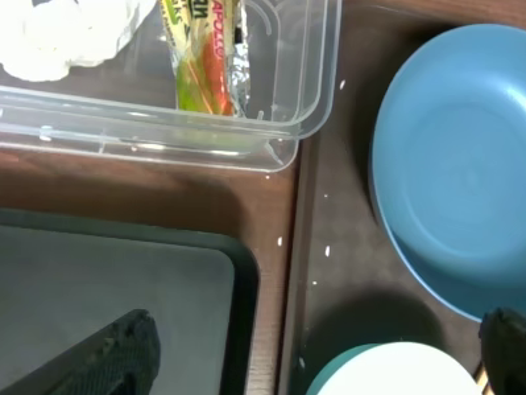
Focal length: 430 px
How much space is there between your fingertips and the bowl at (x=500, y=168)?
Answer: That's about 28.2 cm.
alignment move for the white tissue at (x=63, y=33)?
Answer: Just 13.8 cm left and 4.2 cm up.
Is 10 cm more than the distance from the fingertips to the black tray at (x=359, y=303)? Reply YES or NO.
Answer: NO.
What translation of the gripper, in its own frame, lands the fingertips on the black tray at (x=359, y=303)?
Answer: Shift 2.9 cm right, 13.0 cm down and 15.4 cm forward.
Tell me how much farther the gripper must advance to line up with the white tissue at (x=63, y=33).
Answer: Around 17.2 cm to go.
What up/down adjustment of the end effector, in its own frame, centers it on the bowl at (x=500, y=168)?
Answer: The up/down move of the end effector in its own frame that lines it up with the bowl at (x=500, y=168) is 6.6 cm down.
